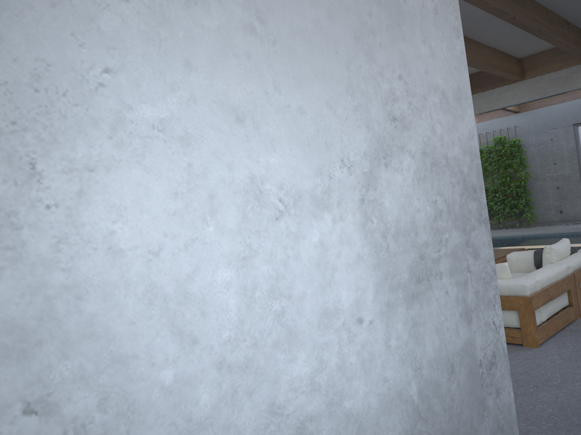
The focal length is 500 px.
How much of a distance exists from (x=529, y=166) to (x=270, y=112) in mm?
13634

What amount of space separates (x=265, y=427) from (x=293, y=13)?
972mm

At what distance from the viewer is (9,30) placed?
807 mm

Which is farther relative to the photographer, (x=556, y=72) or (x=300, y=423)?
(x=556, y=72)

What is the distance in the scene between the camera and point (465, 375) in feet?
5.35

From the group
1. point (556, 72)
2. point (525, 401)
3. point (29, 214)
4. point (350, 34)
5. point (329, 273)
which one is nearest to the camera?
point (29, 214)

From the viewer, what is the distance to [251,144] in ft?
3.67

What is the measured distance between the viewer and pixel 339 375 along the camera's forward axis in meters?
1.24

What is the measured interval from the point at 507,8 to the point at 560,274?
135 inches

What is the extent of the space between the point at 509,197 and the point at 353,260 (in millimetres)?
13686

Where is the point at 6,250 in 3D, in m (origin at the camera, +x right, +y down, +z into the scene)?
(-0.44, 0.05, 0.78)

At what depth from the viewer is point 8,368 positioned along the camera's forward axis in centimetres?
77

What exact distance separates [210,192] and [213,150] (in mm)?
89

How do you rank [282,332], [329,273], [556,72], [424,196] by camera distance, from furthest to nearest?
[556,72]
[424,196]
[329,273]
[282,332]

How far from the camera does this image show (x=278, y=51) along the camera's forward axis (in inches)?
47.3

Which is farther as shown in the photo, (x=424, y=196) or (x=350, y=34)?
(x=424, y=196)

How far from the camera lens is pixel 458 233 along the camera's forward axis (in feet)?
5.51

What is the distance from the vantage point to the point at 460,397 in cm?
160

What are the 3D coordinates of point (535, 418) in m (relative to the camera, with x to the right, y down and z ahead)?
(1.41, 1.16, 2.89)

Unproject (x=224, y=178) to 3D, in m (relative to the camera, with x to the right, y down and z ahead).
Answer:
(-0.14, -0.08, 1.06)

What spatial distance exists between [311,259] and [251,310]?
0.69 ft

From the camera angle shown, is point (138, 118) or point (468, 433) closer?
point (138, 118)

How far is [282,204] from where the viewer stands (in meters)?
1.17
